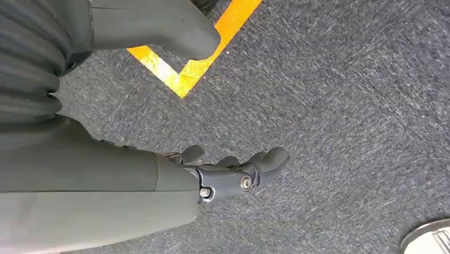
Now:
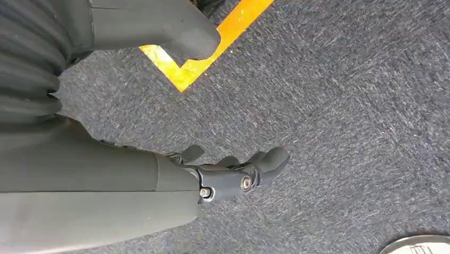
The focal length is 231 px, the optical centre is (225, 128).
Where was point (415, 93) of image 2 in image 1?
[417, 73]
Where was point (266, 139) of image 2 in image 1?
[271, 136]
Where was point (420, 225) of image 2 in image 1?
[439, 209]
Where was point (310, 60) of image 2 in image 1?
[307, 52]
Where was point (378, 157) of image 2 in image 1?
[388, 143]
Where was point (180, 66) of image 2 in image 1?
[178, 72]
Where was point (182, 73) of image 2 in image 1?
[181, 80]
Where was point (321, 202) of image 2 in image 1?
[334, 196]
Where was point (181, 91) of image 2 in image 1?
[181, 97]
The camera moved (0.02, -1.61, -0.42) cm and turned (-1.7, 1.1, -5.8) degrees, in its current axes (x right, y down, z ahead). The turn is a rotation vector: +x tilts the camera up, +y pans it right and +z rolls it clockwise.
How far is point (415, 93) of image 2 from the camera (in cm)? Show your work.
Match in image 1: (417, 73)
Lens distortion: small
Corrected for the turn = (417, 73) rotated by (1.7, -1.1, 5.8) degrees = (416, 86)
Shift in y = 86 − 93 = -7 px, too small to triangulate
Depth by eye ≈ 56.8 cm
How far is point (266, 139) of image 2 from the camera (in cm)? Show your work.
Match in image 1: (271, 136)
Lens distortion: small
Corrected for the turn = (271, 136) rotated by (1.7, -1.1, 5.8) degrees = (266, 134)
Shift in y = 134 − 139 = -5 px, too small to triangulate
Depth by eye ≈ 71.2 cm
